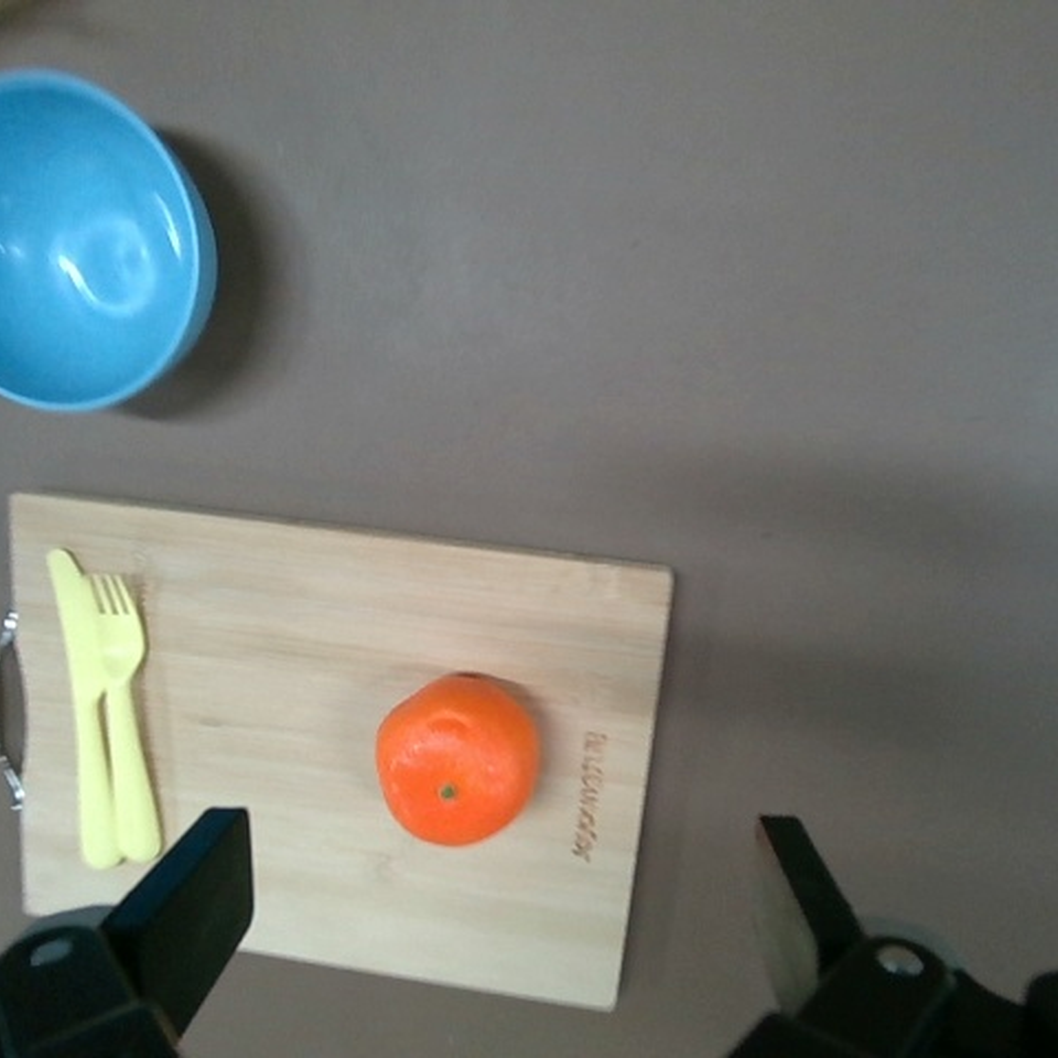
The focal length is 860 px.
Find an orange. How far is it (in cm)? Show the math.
Position in the image: (459, 743)
Endpoints: (397, 820), (515, 702)
Apparent span = √((515 − 397)² + (820 − 702)²) = 167 px
Physical span ≈ 7.3 cm
Depth = focal length × physical span ÷ apparent span = 860 × 7.3 ÷ 167 = 37.6 cm
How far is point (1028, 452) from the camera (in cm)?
38.7
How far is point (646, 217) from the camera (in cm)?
38.2
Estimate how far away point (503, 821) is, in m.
0.38
